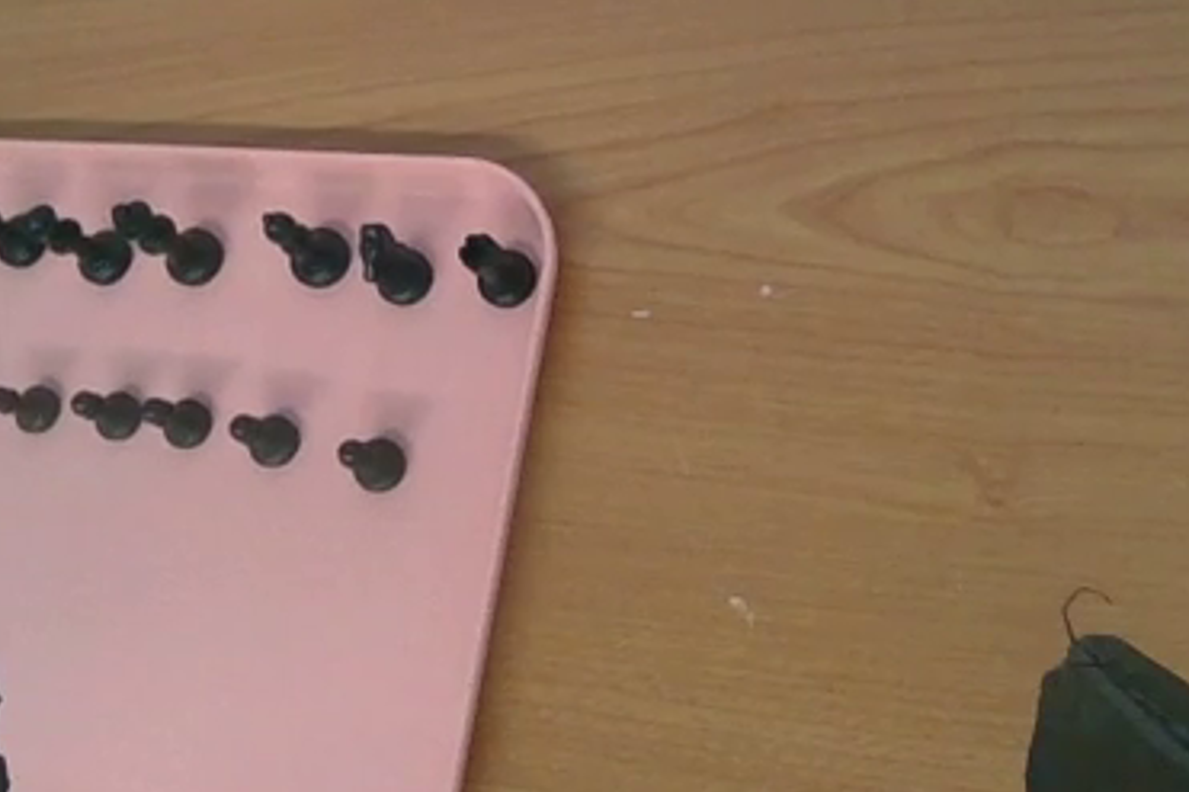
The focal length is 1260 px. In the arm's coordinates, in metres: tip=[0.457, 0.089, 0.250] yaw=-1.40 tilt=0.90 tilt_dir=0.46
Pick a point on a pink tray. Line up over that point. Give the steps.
Pink tray: at (238, 649)
Spot straight below the gripper: (858, 750)
Gap right in the image ≈ -0.171 m
Gap up in the image ≈ 0.026 m
Image right, in the arm's axes = (cos(yaw), sin(yaw)) = (cos(-1.40), sin(-1.40)) = (0.170, -0.985)
Image up, in the arm's axes = (-sin(yaw), cos(yaw)) = (0.985, 0.170)
Move = gap right × image right + gap up × image up = -0.171 × (0.170, -0.985) + 0.026 × (0.985, 0.170) = (-0.003, 0.173) m
New position = tip + move = (0.457, 0.089) + (-0.003, 0.173) = (0.454, 0.262) m
Distance to move = √((-0.003)² + 0.173²) = 0.173 m
Lined up already (within 0.02 m)? 0.173 ≥ 0.02, so no
